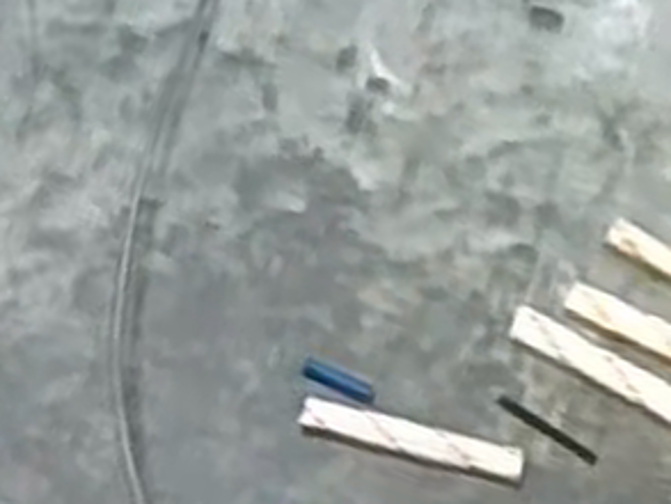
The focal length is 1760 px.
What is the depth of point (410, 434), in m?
0.235
